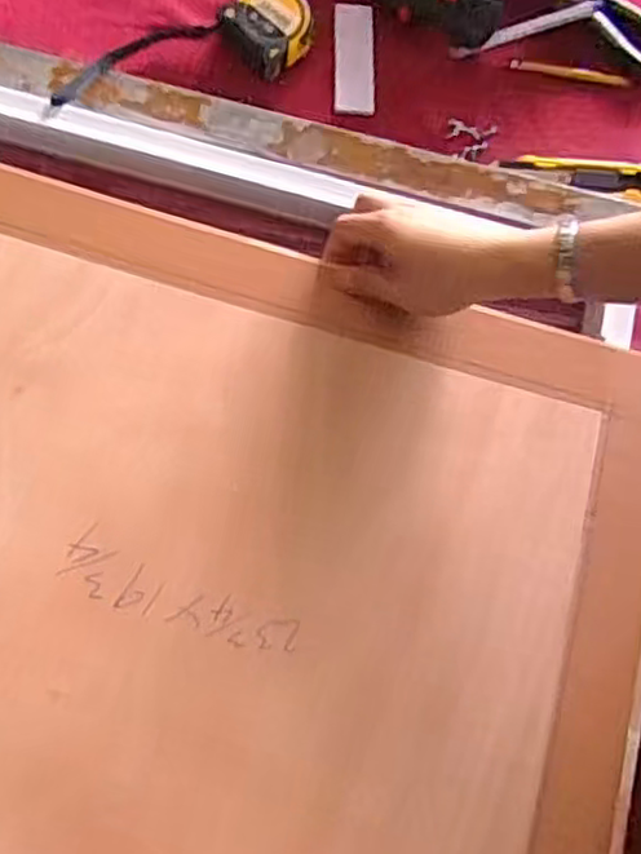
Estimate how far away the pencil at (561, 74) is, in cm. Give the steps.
Edges: (506, 64), (631, 81)
Physical span parallel to the image plane: about 10.9 cm
Span in the image = sqrt((631 - 506)^2 + (81 - 64)^2) = 126 px
Focal length: about 830 px
Distance from the camera = focal length * physical span / span in the image = 830 * 10.9 / 126 = 71.8 cm
